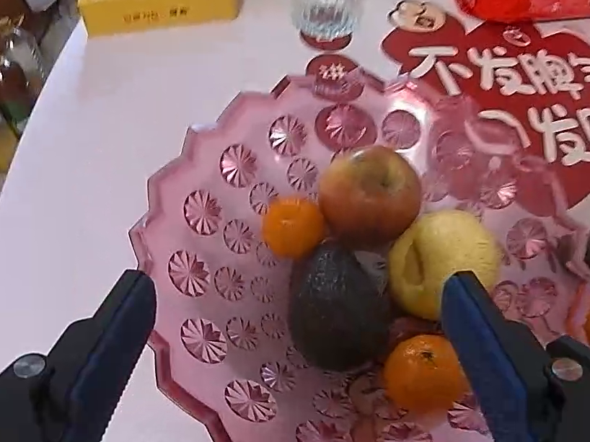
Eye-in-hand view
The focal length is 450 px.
The span of the red apple at pixel [370, 196] from edge to edge is 6.7 cm.
The estimated distance from the yellow pear at pixel [441, 261] to the red apple at pixel [370, 196] is 6.1 cm.
Of the red apple at pixel [370, 196] and the dark avocado at pixel [337, 308], the shallower in depth is the dark avocado.
